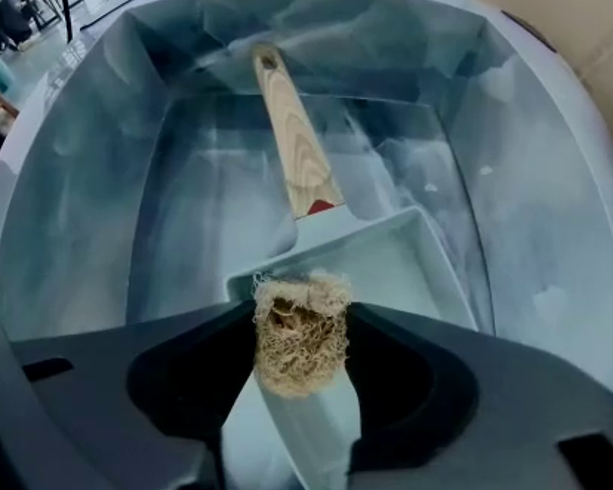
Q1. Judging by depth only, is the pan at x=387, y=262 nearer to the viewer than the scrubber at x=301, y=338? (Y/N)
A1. N.

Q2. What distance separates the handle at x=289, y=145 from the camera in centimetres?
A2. 14.5 cm.

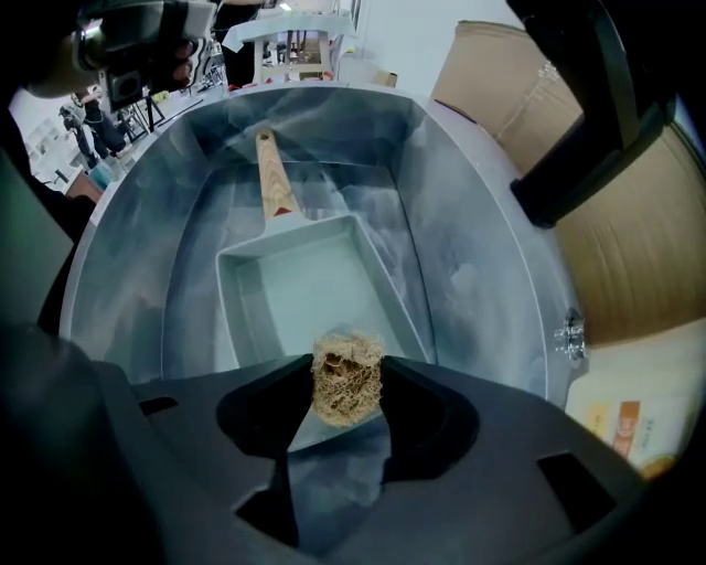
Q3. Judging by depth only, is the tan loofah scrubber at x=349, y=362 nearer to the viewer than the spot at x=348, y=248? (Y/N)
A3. Y.

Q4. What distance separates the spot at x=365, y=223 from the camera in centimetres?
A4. 22.8 cm.

